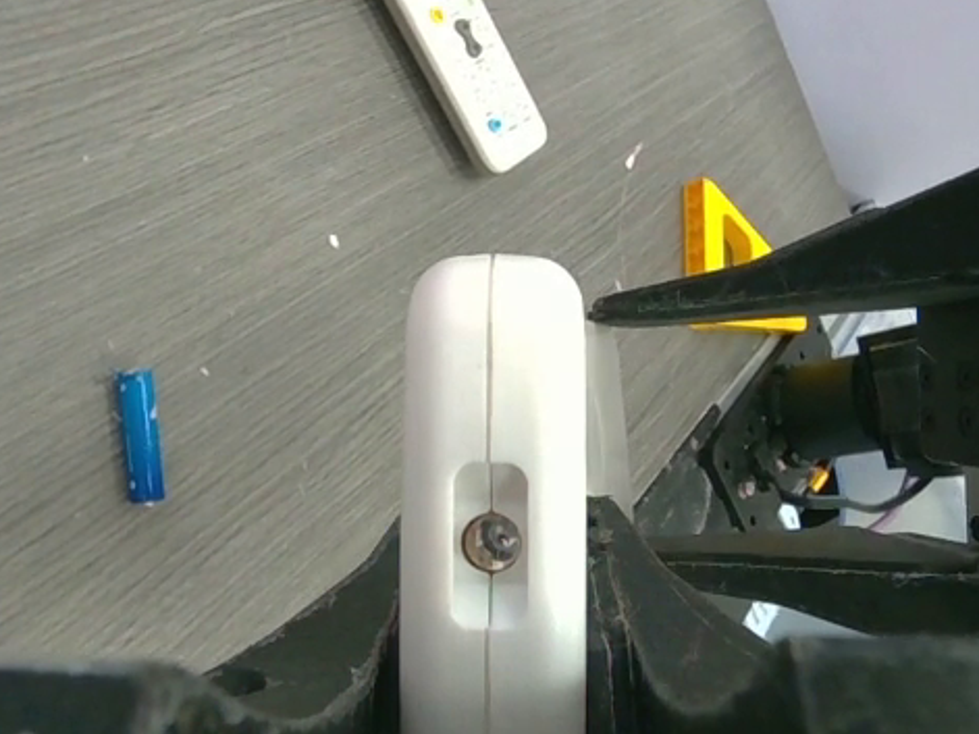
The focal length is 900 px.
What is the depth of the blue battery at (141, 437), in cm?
28.0
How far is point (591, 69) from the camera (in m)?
0.518
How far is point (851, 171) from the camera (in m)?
0.788
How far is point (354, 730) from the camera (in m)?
0.063
